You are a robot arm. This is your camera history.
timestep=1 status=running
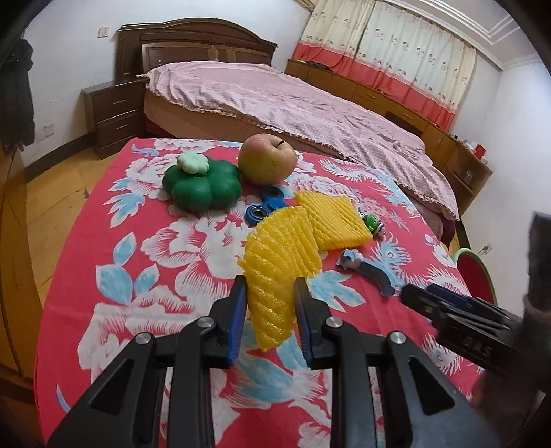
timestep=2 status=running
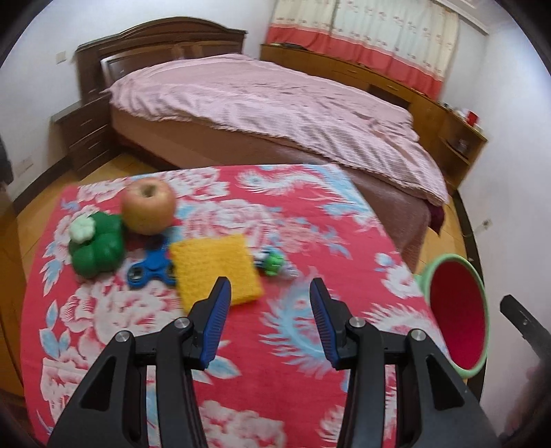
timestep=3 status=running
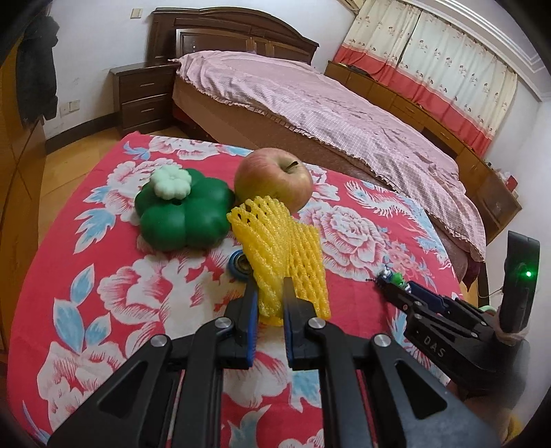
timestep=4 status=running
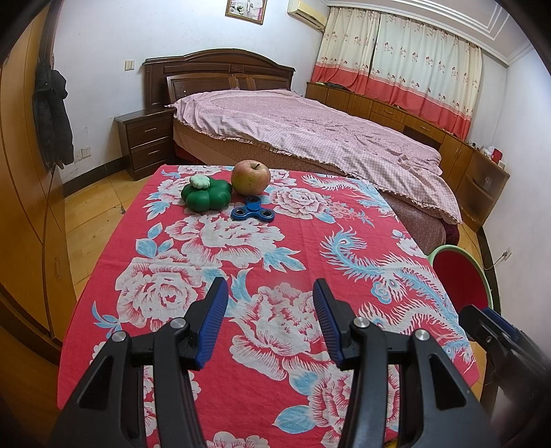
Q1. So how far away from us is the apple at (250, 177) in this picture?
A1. Depth: 36.7 centimeters.

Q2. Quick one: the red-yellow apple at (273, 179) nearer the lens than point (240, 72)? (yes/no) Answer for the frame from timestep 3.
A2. Yes

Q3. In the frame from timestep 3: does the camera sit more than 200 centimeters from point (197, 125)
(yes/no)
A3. No

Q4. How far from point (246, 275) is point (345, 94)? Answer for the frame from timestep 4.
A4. Straight line: 335.8 centimeters.

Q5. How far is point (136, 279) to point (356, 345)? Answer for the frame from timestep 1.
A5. approx 17.1 centimeters

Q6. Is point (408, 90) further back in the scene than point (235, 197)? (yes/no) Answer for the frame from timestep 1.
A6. Yes

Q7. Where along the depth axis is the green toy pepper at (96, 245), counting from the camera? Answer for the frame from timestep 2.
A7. 18.1 centimeters or so.

